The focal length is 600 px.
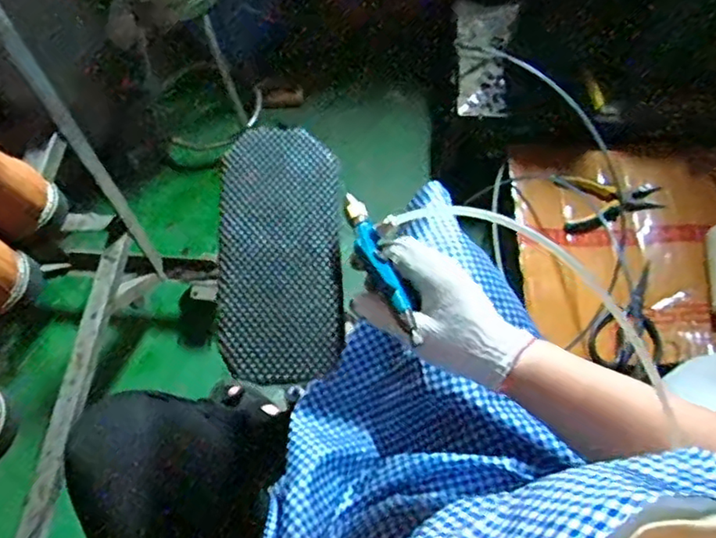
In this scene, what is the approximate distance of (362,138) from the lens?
1.470 metres

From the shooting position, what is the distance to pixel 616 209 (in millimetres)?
1111

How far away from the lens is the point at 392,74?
128.4 centimetres

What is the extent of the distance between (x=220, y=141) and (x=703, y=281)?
1.017 m

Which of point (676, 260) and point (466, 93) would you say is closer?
point (676, 260)

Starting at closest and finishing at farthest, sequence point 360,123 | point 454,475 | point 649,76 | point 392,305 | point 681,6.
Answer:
1. point 392,305
2. point 454,475
3. point 681,6
4. point 649,76
5. point 360,123

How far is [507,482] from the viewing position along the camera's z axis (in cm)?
56.9

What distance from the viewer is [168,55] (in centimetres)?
122.4

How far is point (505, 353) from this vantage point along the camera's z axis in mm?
463

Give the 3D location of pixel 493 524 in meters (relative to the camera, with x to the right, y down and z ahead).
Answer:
(0.080, 0.150, 0.351)

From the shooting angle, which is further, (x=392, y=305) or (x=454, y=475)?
(x=454, y=475)

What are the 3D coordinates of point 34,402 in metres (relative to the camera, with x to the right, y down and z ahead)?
(-0.603, 0.248, 1.114)

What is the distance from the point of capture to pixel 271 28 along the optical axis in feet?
4.380

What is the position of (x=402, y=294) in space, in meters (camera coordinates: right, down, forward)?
(0.035, 0.020, 0.468)

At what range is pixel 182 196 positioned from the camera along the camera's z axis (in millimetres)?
1431

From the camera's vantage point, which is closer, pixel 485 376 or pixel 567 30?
pixel 485 376

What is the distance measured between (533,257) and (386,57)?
53.8 cm

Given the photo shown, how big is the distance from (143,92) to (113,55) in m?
0.093

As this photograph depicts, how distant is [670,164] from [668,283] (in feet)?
0.817

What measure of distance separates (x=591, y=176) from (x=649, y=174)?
0.353ft

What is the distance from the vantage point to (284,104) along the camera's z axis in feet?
4.727

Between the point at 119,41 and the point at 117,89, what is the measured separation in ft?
0.380

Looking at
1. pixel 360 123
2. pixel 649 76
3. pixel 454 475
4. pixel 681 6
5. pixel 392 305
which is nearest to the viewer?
pixel 392 305
